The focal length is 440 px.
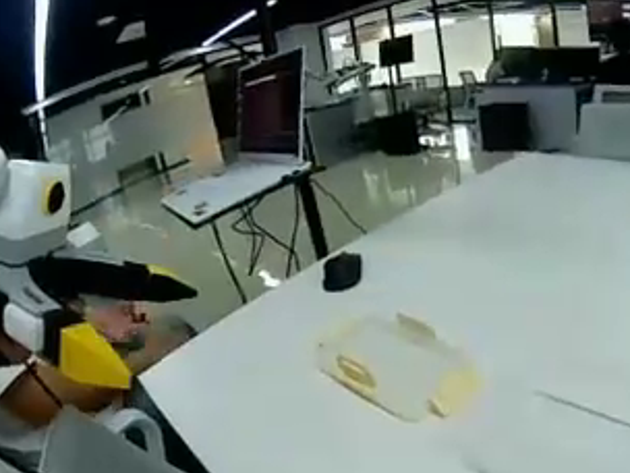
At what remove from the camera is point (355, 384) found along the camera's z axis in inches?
17.41

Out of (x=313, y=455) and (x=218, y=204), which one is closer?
(x=313, y=455)

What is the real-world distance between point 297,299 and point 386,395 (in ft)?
0.918

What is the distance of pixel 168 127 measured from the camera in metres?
5.895

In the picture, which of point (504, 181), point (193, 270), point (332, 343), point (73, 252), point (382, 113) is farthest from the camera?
point (382, 113)

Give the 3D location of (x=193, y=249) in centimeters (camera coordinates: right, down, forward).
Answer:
(-103.1, 9.2, 360.3)

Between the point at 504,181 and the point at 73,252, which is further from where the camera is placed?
the point at 504,181

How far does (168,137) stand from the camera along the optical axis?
19.446 feet

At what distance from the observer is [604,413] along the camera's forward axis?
30.5 cm

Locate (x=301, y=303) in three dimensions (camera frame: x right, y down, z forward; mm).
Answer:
(-22, 102, 663)

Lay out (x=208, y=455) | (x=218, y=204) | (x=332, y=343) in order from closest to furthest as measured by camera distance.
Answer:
(x=208, y=455), (x=332, y=343), (x=218, y=204)

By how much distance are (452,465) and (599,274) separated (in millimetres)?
372

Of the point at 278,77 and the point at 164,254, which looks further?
the point at 164,254

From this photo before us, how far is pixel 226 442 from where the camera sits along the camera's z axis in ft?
1.383

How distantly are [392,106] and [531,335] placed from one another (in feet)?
17.581

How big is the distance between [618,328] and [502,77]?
4432 mm

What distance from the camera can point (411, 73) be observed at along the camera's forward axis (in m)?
5.453

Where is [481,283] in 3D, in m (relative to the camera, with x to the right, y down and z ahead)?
(0.232, 0.064, 0.576)

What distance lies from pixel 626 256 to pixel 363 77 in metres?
5.471

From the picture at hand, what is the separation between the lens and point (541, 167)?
1.040 metres

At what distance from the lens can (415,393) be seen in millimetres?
414

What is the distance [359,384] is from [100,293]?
0.275m

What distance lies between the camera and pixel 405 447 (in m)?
0.353
